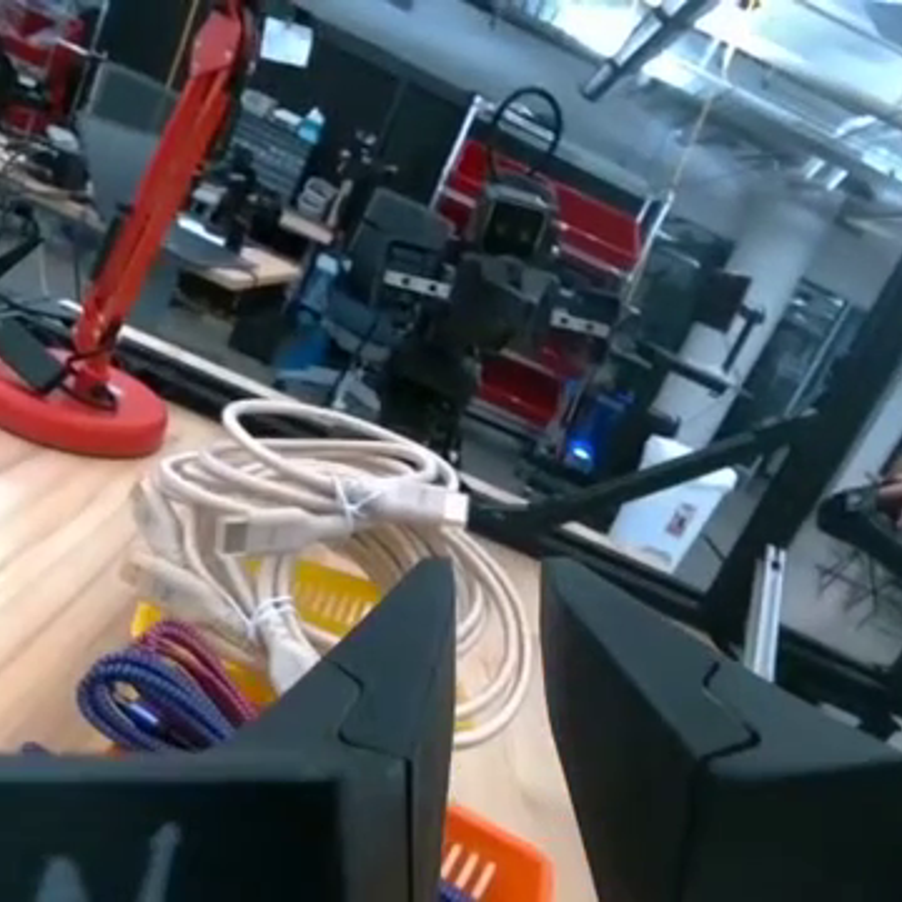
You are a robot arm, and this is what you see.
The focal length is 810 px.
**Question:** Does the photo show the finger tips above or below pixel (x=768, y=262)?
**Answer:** Below

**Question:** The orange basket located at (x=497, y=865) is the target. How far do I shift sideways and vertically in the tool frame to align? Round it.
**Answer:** 2 centimetres to the right, then 19 centimetres down

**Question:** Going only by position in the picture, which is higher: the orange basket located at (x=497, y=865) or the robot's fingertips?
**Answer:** The robot's fingertips

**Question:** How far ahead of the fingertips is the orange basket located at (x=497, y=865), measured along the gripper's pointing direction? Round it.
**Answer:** About 13 centimetres

